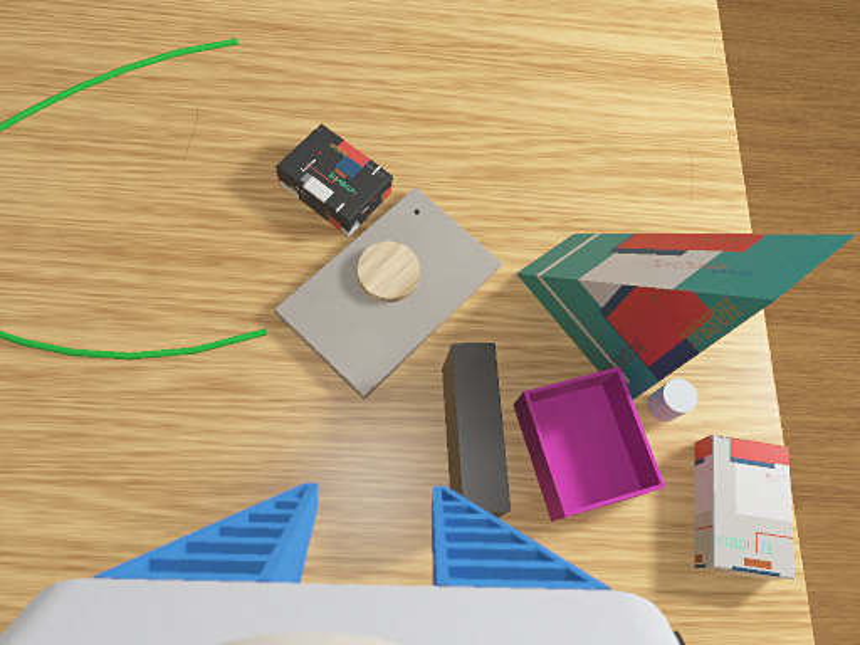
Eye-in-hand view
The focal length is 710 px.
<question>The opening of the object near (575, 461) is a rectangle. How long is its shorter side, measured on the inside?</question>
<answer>2.2 inches</answer>
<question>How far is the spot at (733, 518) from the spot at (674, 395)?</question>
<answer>3.0 inches</answer>
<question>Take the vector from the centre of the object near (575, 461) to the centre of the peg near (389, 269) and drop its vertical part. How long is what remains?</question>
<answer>6.3 inches</answer>
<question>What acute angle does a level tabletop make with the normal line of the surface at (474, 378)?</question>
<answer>90°</answer>
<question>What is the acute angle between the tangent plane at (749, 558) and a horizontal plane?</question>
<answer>0°</answer>
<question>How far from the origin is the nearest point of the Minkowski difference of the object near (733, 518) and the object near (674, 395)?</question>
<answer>0.7 inches</answer>
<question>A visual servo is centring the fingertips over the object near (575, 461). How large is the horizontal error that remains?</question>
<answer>5.6 inches</answer>
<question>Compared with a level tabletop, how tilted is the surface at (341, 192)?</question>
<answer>0°</answer>
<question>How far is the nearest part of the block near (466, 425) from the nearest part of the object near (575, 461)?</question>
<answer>0.7 inches</answer>
